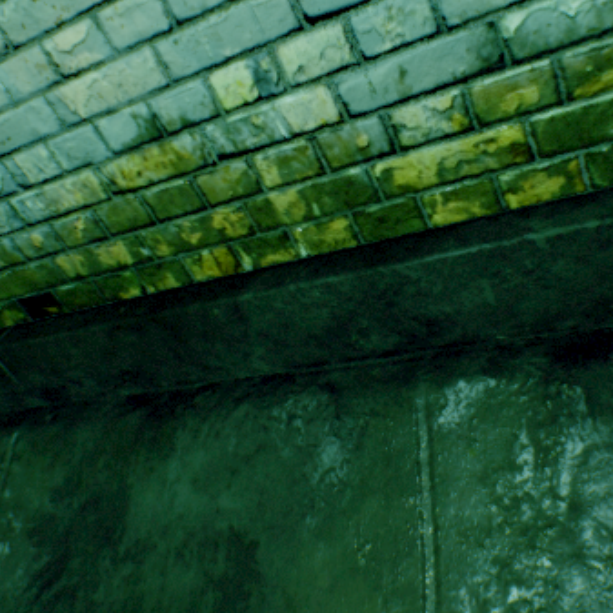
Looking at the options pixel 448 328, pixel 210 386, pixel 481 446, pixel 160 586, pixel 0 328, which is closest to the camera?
pixel 481 446

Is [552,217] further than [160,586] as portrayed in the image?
No

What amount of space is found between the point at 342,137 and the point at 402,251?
258 millimetres

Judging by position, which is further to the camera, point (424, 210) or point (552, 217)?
point (424, 210)

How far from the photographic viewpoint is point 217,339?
1.44 metres

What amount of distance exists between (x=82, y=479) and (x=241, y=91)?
1078mm

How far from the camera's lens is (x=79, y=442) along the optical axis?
5.44ft

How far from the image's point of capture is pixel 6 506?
5.66 feet

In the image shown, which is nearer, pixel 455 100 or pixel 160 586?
pixel 455 100

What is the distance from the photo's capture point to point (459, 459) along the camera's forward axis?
3.62 ft

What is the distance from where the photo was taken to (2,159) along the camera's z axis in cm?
142

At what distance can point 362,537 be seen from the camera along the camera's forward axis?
116 centimetres

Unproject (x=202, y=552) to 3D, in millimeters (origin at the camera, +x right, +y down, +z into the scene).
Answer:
(-214, 508, 1340)

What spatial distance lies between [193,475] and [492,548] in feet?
2.26

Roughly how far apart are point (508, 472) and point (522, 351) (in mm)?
225

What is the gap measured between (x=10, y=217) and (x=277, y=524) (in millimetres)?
1017

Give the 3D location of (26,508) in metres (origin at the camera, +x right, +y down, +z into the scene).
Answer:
(-0.73, 0.51, 1.68)

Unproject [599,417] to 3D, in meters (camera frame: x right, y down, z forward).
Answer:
(0.50, 0.18, 1.00)

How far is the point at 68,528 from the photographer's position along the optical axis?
5.16 feet

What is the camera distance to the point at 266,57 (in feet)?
3.42

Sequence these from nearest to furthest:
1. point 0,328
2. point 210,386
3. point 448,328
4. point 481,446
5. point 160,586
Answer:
point 481,446 → point 448,328 → point 160,586 → point 210,386 → point 0,328

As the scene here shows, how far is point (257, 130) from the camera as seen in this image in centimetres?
115

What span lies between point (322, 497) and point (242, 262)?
547 millimetres
